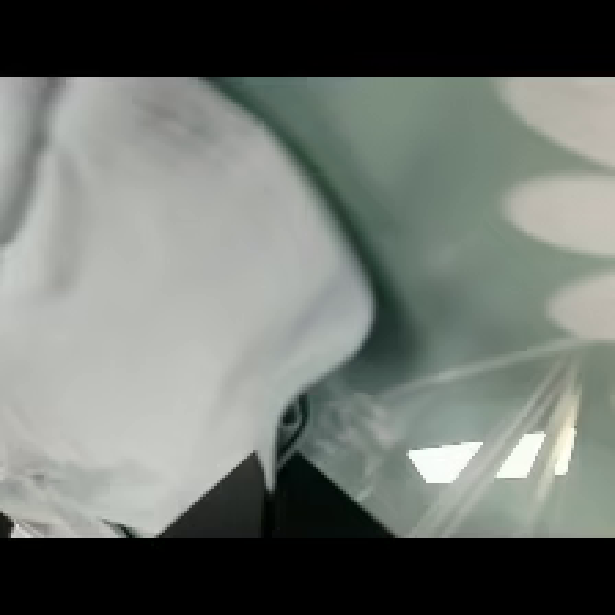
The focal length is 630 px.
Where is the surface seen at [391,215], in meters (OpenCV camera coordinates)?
(0.029, -0.029, 0.147)

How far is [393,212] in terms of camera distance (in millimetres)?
146

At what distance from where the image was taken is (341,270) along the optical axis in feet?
0.55

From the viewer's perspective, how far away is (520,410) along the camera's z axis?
155 mm

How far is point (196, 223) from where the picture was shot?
183 millimetres

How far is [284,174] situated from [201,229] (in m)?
0.03

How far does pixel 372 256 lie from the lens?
0.16 m

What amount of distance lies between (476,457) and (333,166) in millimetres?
89

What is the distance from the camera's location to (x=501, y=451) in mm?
168

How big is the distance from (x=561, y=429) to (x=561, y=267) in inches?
1.76

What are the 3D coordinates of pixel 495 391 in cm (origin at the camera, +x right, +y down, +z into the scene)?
(5.7, 1.2, 15.7)

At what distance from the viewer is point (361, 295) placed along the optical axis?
0.550ft

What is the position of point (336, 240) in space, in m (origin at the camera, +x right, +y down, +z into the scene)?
(0.018, -0.026, 0.162)

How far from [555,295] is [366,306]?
0.05m

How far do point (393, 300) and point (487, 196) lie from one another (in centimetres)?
4.1

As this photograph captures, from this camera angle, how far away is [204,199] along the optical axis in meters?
0.18

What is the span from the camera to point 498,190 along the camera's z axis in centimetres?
12.5

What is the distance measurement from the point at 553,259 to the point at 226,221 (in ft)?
0.28
